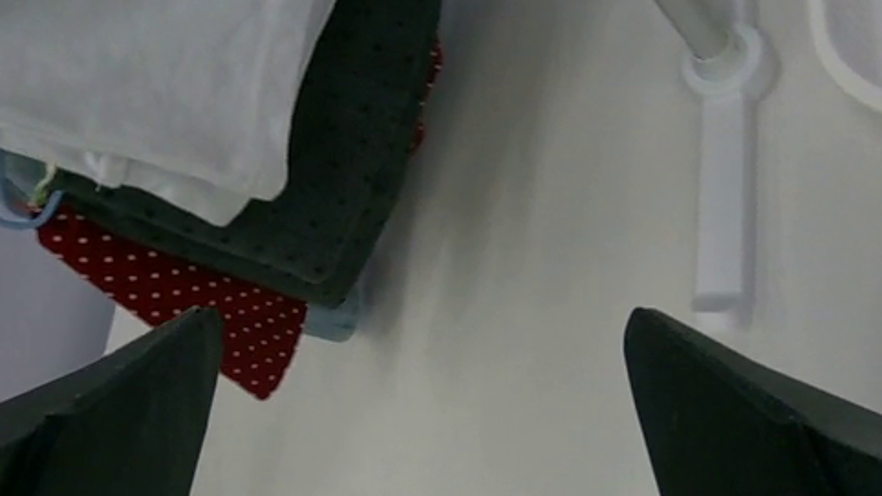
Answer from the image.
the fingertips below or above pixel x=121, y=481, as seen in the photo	above
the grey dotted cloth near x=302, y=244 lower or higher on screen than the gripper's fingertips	higher
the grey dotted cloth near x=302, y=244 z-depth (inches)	16.3
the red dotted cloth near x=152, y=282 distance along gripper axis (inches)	6.1
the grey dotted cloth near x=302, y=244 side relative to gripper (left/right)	left
